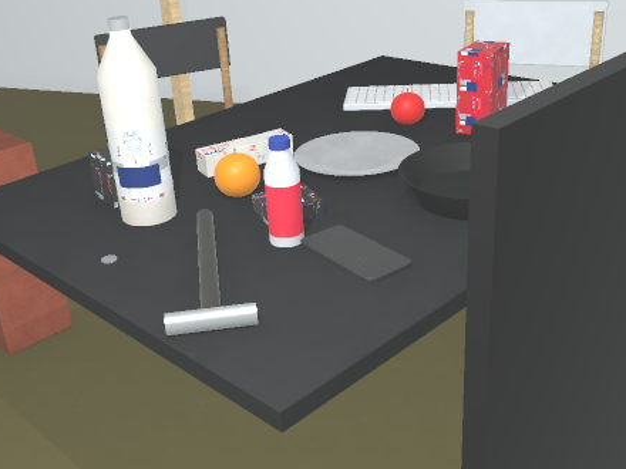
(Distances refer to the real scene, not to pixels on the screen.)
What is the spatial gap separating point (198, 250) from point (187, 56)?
160.7 centimetres

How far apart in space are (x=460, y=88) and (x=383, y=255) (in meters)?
0.529

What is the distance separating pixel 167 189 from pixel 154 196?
25 millimetres

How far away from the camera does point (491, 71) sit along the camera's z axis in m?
1.462

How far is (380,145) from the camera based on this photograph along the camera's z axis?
1494mm

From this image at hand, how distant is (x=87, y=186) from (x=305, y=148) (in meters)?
0.396

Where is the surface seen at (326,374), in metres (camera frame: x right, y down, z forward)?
(0.014, 0.152, 0.880)

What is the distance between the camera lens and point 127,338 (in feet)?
8.159

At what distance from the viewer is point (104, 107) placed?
1.185 m

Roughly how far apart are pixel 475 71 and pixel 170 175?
0.594 meters

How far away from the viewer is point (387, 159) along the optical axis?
1432 mm

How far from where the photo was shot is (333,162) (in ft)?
4.712

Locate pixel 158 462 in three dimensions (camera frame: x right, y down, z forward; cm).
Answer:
(-38.0, 56.2, 197.6)

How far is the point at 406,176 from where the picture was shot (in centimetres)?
129.0

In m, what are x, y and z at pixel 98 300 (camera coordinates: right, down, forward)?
(-0.281, 0.087, 1.054)

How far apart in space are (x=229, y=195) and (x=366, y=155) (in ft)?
0.917

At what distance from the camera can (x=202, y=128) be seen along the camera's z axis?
1.668 m

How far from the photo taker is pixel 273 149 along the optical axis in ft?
3.629
